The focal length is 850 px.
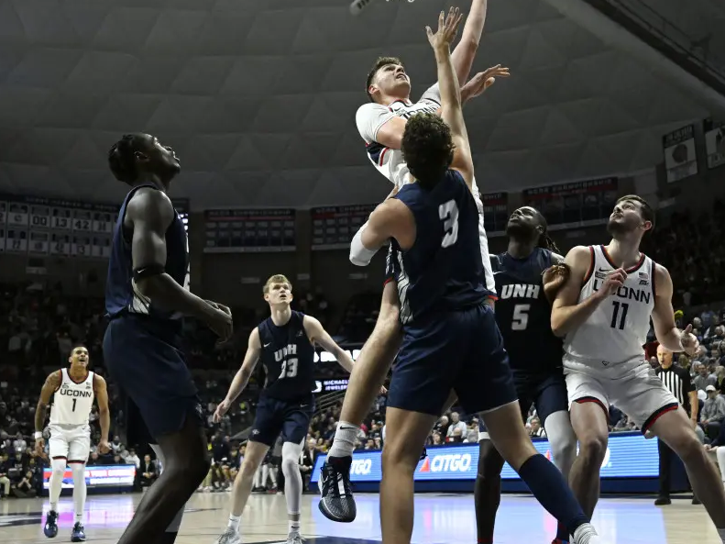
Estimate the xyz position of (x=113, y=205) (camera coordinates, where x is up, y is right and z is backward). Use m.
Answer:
(2.64, -9.94, -34.85)

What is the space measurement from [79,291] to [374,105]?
110ft

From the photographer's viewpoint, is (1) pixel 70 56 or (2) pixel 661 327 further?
(1) pixel 70 56

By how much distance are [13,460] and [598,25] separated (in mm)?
20198

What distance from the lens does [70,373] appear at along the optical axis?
10.1m

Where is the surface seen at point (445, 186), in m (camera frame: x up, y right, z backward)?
(0.41, 0.40, -4.07)

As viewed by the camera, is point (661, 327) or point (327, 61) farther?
point (327, 61)

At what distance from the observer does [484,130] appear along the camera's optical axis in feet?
104

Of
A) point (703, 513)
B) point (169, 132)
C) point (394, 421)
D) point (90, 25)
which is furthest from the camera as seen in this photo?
point (169, 132)

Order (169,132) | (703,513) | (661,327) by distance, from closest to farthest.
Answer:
(661,327) → (703,513) → (169,132)

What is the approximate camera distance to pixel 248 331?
35613mm

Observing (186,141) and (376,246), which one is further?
(186,141)

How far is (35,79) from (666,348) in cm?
2744

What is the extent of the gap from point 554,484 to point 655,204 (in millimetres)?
28860

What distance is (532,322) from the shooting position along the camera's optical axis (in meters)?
5.44

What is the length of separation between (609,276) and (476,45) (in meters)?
1.62

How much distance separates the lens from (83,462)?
998 centimetres

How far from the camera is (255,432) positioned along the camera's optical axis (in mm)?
7468

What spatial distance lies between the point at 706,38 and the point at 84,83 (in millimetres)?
19994

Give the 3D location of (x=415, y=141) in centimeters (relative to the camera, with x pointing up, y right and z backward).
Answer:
(60, 25, -395)

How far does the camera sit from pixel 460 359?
3927 millimetres

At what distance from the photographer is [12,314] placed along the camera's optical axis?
112 ft

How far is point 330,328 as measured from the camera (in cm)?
3604
